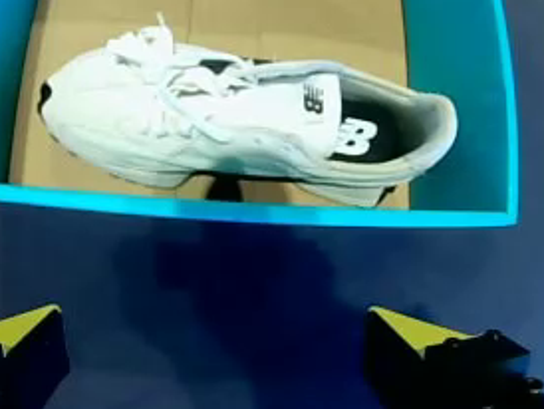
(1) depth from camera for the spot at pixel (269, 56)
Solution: 34.9 cm.
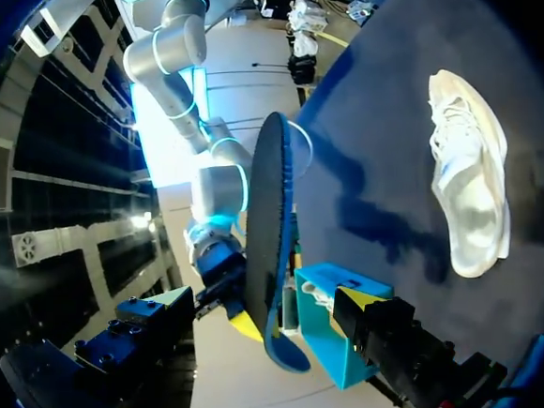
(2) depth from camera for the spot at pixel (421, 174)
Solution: 29.6 cm.
